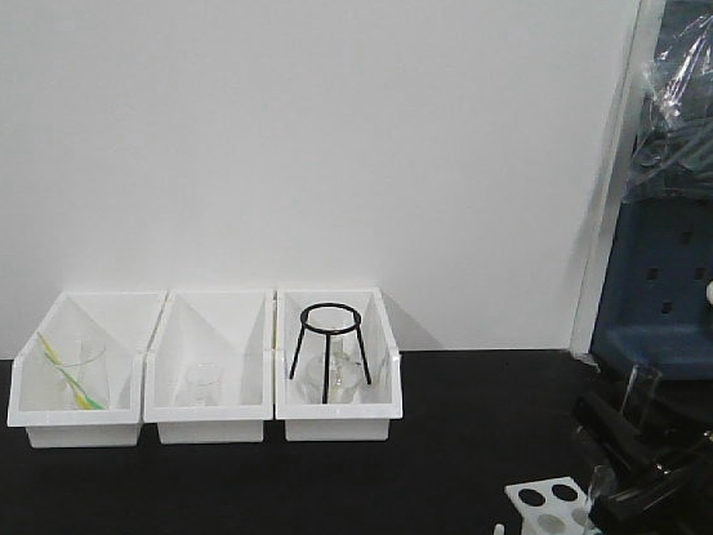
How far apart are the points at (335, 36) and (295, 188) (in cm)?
20.5
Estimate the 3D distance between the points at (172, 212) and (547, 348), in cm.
61.8
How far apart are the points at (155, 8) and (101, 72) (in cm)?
10.9
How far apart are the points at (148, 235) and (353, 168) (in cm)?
30.5
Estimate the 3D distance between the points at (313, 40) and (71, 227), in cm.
42.3
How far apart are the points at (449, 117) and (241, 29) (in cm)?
29.6
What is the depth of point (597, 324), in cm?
96.6
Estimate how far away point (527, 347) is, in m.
1.008
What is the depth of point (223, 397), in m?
0.881
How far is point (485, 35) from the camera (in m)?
0.816
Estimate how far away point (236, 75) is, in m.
0.823
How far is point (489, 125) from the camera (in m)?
0.862
